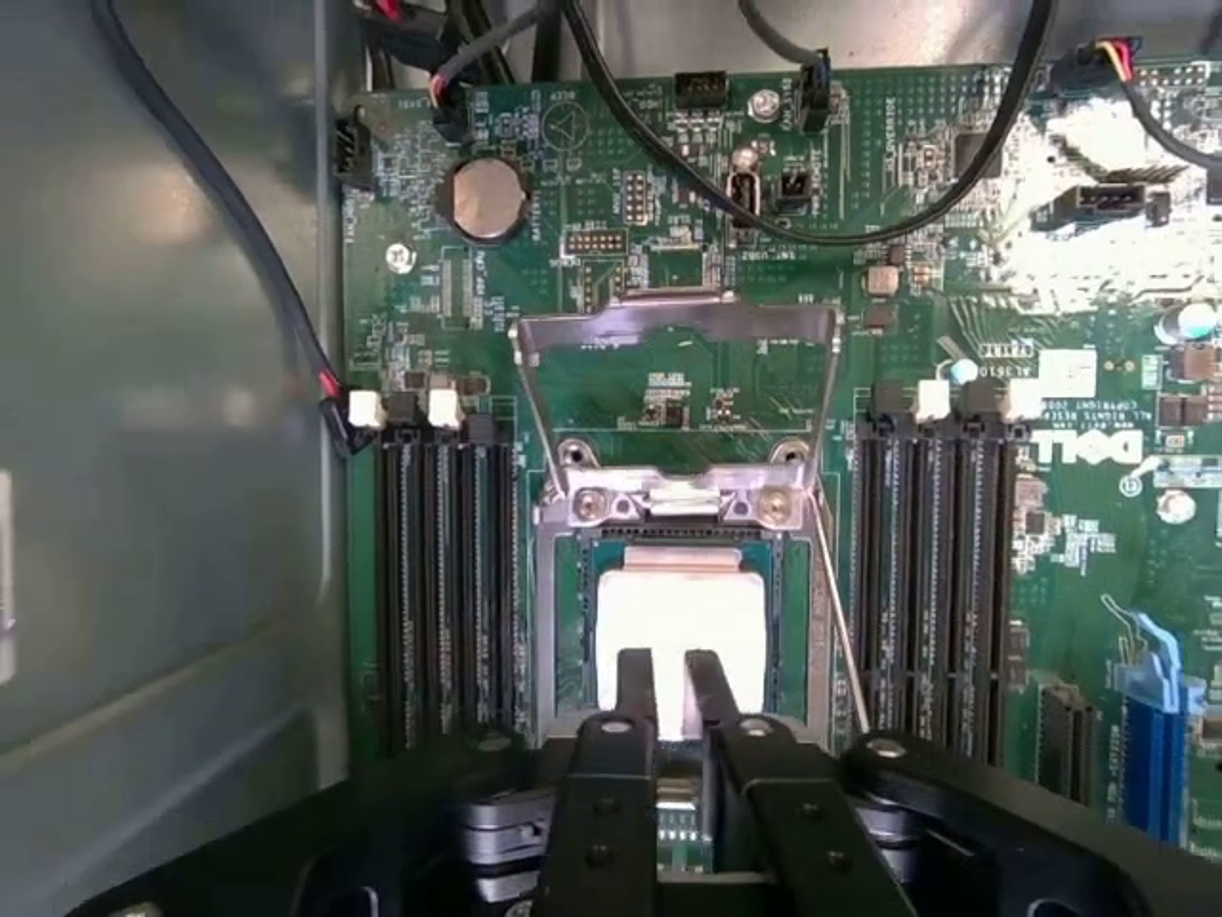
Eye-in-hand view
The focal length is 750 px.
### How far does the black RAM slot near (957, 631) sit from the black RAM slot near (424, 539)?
Around 13.9 centimetres.

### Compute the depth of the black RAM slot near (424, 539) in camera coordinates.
Around 20.1 centimetres.

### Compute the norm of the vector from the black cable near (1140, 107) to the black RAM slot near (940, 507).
Around 10.0 centimetres.

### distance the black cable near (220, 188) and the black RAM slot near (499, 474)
Around 9.0 centimetres.

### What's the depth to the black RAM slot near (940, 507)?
Around 18.7 centimetres.

